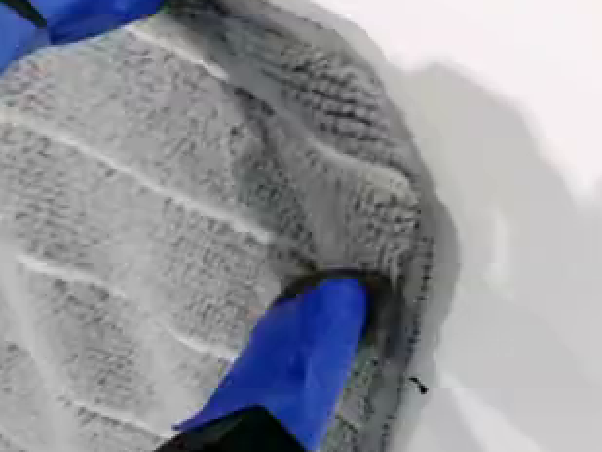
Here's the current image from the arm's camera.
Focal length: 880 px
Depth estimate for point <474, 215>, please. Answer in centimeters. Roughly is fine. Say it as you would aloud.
Thirteen centimetres.

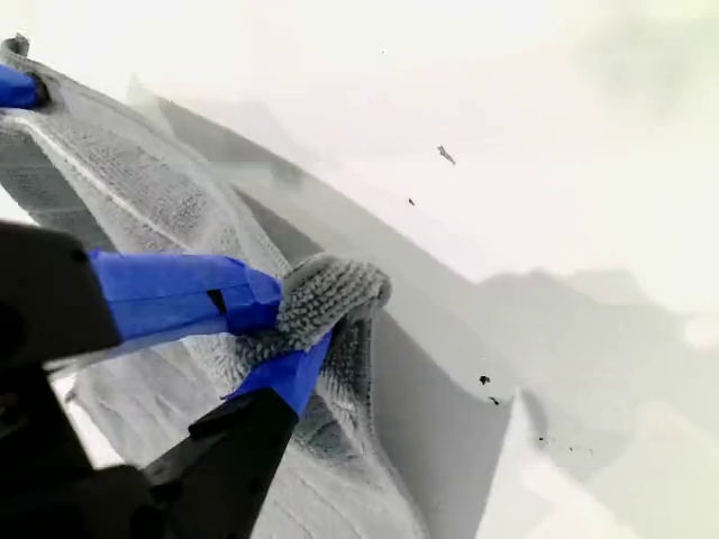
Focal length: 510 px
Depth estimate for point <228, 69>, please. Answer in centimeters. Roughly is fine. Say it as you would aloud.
Twenty-one centimetres.

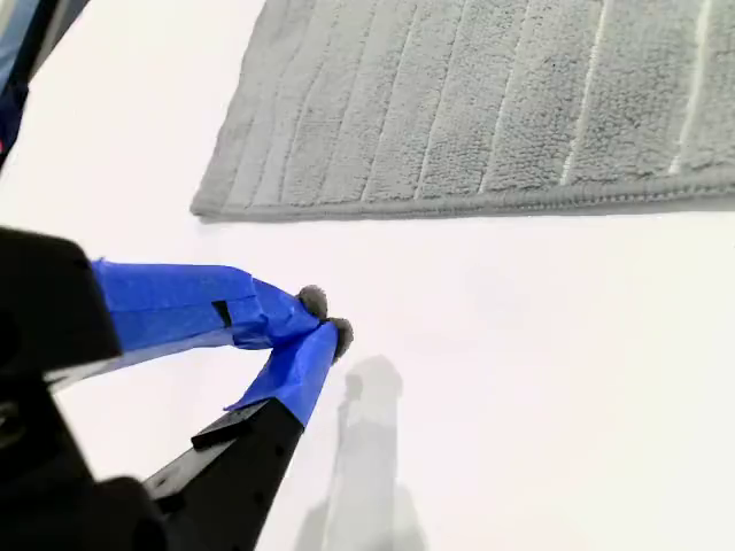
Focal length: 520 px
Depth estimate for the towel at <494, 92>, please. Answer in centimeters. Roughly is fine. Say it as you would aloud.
Sixteen centimetres.

